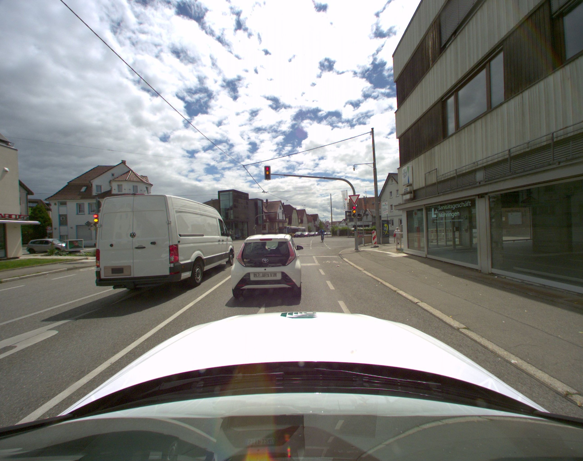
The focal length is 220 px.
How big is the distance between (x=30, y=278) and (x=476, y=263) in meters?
17.3

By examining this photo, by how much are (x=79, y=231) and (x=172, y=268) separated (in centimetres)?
4223

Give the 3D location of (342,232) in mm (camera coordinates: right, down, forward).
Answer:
(10210, 639, 47649)

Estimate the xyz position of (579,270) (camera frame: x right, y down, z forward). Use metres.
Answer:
(7.26, 1.04, 5.58)

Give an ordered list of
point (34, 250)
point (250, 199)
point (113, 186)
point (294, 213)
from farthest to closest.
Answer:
point (294, 213) > point (250, 199) > point (113, 186) > point (34, 250)

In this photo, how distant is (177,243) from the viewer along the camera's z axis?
17.9 feet

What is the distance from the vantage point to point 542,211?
8.87 meters

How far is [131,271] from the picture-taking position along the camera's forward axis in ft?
17.1

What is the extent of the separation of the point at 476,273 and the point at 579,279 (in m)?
2.06

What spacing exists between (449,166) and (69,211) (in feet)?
158

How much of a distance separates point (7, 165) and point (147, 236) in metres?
18.3

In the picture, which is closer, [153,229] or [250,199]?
[153,229]

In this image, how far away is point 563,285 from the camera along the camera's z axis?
14.8 ft

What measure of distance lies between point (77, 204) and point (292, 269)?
45.1 metres

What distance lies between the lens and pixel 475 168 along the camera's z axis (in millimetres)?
6563

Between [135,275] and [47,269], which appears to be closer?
[135,275]

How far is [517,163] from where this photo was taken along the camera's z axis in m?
5.38

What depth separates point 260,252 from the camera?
4.94 m

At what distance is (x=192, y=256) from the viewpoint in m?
6.14

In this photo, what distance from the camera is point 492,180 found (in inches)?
240

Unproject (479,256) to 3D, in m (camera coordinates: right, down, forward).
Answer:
(5.62, 0.82, 6.65)

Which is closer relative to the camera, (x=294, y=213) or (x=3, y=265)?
(x=3, y=265)

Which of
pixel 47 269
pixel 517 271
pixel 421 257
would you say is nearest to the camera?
pixel 517 271
